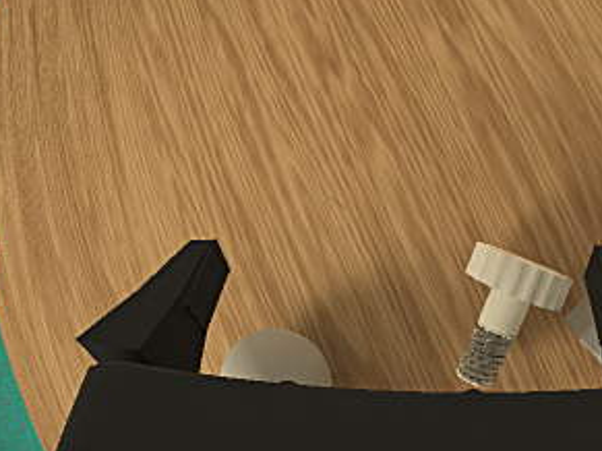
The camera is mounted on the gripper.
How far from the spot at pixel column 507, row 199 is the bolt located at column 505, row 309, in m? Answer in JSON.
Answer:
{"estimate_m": 0.049}
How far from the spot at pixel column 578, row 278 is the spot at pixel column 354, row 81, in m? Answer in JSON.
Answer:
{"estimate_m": 0.129}
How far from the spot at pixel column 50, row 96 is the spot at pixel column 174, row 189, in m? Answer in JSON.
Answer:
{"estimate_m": 0.154}
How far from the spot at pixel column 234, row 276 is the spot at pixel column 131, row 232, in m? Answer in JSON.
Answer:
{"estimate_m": 0.076}
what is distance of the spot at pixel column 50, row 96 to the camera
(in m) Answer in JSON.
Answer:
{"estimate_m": 0.299}
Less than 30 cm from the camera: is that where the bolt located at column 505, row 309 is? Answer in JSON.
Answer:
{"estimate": true}
